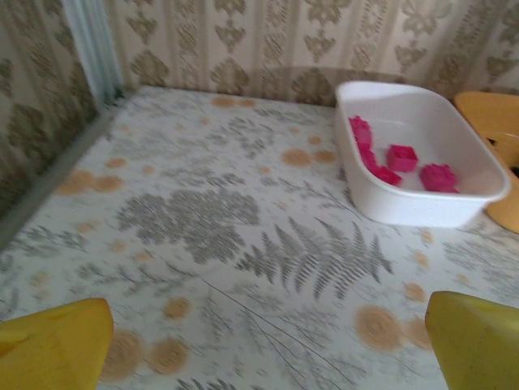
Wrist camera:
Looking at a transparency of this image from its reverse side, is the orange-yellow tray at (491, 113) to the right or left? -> left
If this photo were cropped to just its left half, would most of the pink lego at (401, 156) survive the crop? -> no
